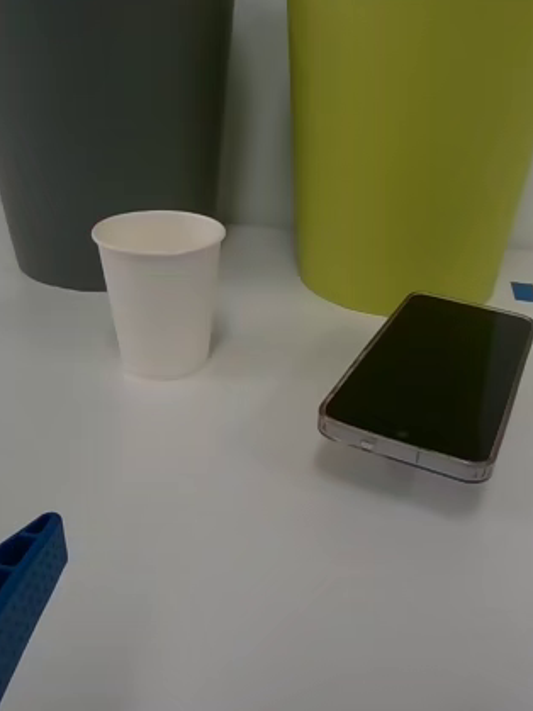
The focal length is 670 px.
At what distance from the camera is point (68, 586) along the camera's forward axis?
0.862ft

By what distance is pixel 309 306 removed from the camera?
49.0 cm

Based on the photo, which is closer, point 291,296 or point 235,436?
point 235,436

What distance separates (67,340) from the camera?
1.428 feet

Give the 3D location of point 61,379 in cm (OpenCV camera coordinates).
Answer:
(-11.8, 1.3, 39.4)

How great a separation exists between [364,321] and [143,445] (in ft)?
0.644

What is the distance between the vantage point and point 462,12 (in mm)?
356

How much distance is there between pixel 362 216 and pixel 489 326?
0.121 m

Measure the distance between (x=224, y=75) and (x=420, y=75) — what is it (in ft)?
0.539

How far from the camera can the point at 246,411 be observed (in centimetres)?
36.8

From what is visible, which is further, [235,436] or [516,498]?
[235,436]

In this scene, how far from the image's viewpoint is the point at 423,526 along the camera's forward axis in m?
0.292

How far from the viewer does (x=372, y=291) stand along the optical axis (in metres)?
0.472

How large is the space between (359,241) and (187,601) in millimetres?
279

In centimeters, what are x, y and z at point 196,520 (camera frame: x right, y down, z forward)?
(-3.0, 7.2, 29.5)

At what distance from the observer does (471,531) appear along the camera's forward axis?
0.953ft

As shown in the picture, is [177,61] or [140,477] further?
[177,61]
